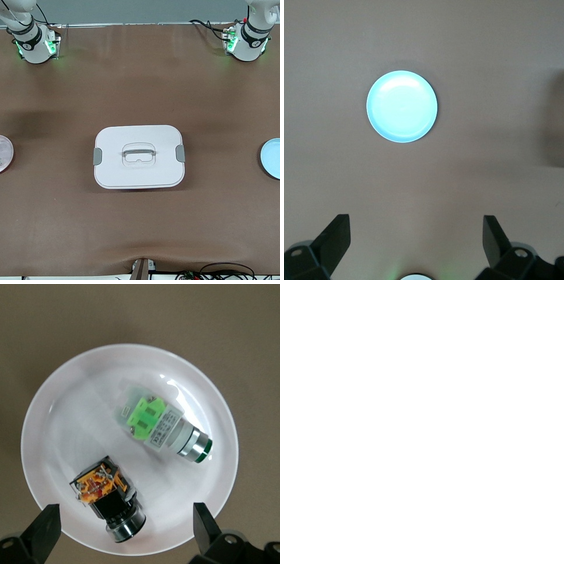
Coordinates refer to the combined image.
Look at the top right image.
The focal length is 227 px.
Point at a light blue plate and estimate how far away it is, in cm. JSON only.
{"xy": [402, 105], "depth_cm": 59.8}
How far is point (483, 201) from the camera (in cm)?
64.5
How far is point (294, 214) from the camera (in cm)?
68.5
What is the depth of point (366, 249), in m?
0.70
